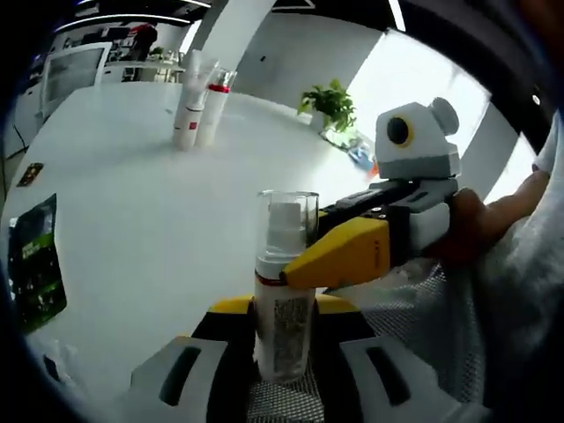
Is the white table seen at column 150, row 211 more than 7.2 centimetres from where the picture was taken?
Yes.
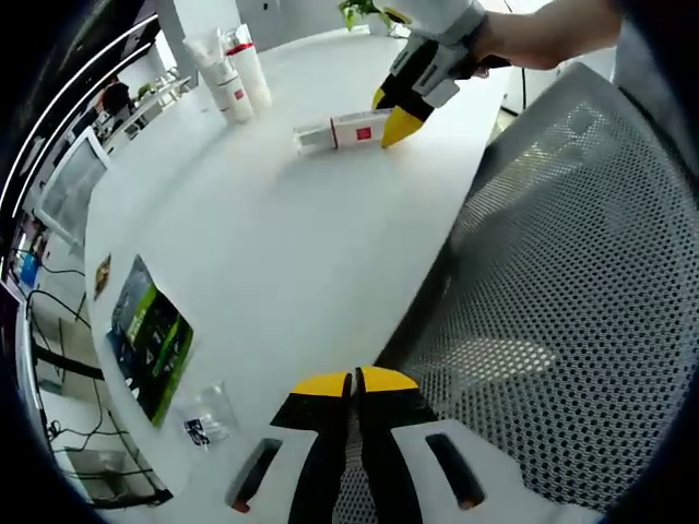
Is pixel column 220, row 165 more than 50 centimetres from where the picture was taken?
No.
